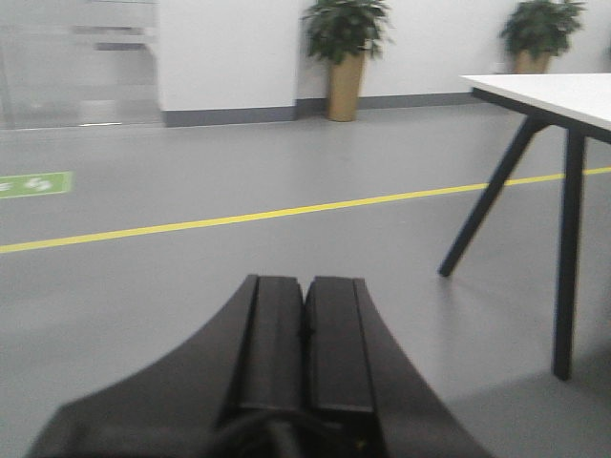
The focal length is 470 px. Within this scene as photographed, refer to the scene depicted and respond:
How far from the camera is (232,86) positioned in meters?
3.420

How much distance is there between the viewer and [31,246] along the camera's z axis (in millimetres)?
1778

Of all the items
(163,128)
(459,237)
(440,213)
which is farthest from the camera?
(163,128)

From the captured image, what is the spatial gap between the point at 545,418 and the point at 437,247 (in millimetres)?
859

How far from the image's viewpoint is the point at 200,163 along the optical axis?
8.916ft

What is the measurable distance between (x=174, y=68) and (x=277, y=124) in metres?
0.849

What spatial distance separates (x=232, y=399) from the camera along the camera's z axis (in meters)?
0.081

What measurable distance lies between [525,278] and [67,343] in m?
1.596

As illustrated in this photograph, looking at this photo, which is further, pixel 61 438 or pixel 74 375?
pixel 74 375

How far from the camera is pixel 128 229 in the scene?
1952 mm

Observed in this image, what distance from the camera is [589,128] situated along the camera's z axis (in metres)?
1.158

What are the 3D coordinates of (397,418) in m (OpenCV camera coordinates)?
(0.017, 0.035, 0.078)

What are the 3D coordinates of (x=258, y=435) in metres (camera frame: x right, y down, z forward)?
(-0.006, 0.038, 0.078)

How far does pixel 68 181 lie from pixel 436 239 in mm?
1787

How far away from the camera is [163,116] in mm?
3310

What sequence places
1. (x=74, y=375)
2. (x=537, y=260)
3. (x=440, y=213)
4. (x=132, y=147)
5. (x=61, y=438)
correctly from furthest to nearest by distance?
1. (x=132, y=147)
2. (x=440, y=213)
3. (x=537, y=260)
4. (x=74, y=375)
5. (x=61, y=438)

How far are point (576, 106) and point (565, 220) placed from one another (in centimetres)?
30.0

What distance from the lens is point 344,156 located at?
3.015 metres

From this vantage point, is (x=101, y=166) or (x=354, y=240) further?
(x=101, y=166)

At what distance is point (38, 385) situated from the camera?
1189mm

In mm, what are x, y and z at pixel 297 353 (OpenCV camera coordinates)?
(1, 30, 98)

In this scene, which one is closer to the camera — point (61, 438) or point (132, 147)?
point (61, 438)

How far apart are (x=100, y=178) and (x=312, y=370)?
2534 millimetres
